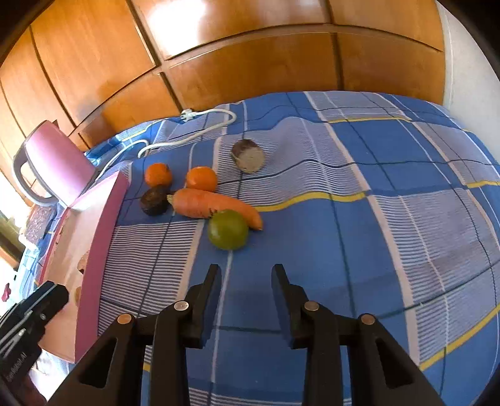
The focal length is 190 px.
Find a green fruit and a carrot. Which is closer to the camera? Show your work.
Green fruit: at (228, 227), depth ≈ 14.4 cm
Carrot: at (195, 203), depth ≈ 17.7 cm
Comparison: 14.4 < 17.7
Closer: green fruit
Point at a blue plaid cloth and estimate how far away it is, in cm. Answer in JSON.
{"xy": [375, 198], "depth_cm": 14.7}
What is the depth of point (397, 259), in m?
0.107
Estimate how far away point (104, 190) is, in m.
0.279
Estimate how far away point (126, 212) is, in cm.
24.1
